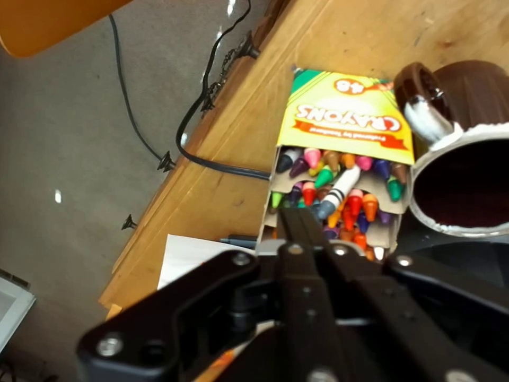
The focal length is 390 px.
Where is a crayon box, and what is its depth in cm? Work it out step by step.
Location: (343, 118)
Edge pixels: (276, 151), (410, 175)
Span in pixels = √((410 − 276)² + (175 − 151)²) = 136 px
Real span ≈ 7.4 cm
Distance from the camera = focal length × real span ÷ span in pixels = 390 × 7.4 ÷ 136 = 21.2 cm
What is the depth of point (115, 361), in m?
0.082
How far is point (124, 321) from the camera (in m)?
0.093
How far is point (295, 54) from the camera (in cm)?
26.9
